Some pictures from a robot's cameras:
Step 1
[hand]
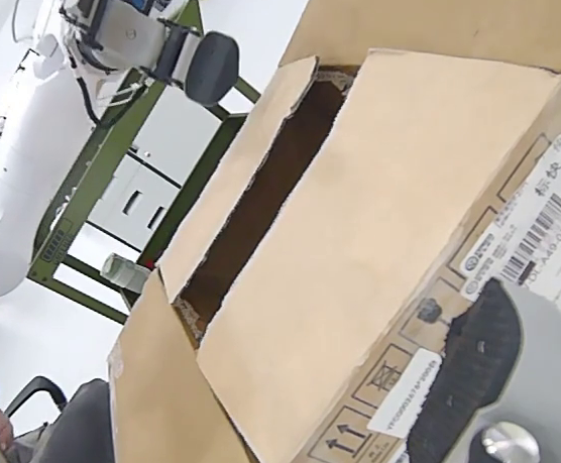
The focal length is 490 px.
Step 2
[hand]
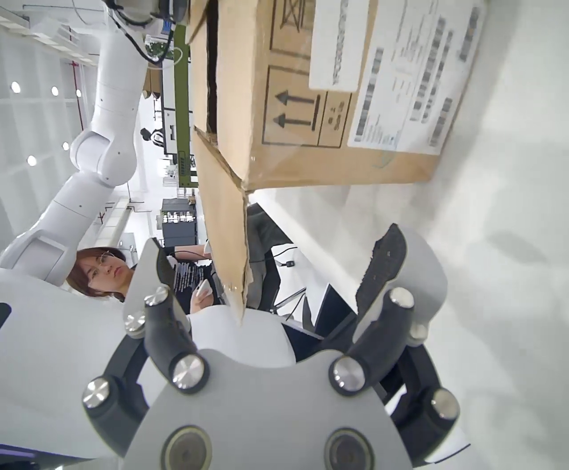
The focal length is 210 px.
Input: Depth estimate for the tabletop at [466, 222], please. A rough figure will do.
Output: 150 millimetres.
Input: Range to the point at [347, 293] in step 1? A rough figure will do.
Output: 251 millimetres.
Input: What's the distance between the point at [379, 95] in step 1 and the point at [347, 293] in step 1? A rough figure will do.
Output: 124 millimetres.
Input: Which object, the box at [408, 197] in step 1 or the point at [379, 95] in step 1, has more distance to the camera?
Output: The point at [379, 95] in step 1.
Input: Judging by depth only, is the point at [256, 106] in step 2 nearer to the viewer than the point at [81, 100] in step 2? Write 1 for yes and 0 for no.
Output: 1
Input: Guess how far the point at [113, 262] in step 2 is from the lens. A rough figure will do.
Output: 822 millimetres.
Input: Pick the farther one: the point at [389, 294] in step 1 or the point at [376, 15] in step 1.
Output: The point at [376, 15] in step 1.
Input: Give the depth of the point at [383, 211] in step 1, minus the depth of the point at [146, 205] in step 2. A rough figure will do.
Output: -5489 millimetres.
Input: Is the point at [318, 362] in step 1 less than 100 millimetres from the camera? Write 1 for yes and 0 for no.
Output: 0
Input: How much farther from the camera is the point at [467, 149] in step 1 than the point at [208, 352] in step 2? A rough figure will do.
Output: 176 millimetres.
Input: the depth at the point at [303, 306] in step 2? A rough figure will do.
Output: 860 millimetres.
